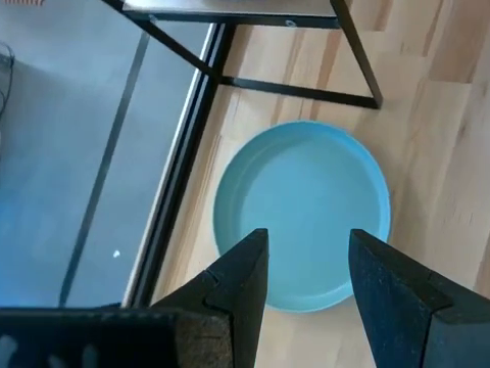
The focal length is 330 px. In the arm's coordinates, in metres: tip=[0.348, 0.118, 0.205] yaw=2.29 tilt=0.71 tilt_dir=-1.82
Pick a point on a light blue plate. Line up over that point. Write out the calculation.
Light blue plate: at (302, 188)
Going straight down, the gripper lands at: (399, 254)
Gap right in the picture ≈ -0.090 m
Gap up in the picture ≈ 0.068 m
Picture right, in the arm's axes = (cos(yaw), sin(yaw)) = (cos(2.29), sin(2.29)) = (-0.659, 0.752)
Picture up, in the arm's axes = (-sin(yaw), cos(yaw)) = (-0.752, -0.659)
Move = gap right * picture right + gap up * picture up = -0.090 * (-0.659, 0.752) + 0.068 * (-0.752, -0.659) = (0.008, -0.112) m
New position = tip + move = (0.348, 0.118) + (0.008, -0.112) = (0.356, 0.006) m
Distance to move = sqrt(0.008^2 + (-0.112)^2) = 0.112 m
Lined up before the move (within 0.02 m)? 0.112 >= 0.02, so no
